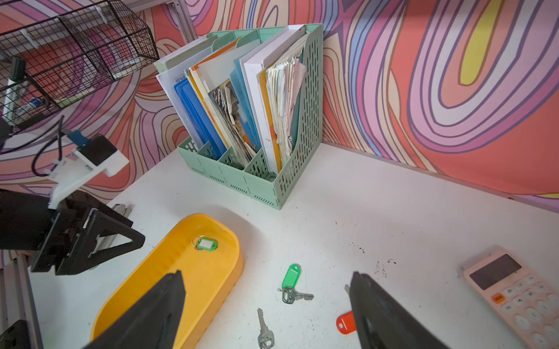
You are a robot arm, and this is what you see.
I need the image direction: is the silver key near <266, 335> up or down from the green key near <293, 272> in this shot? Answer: Down
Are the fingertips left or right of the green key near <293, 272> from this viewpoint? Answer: Left
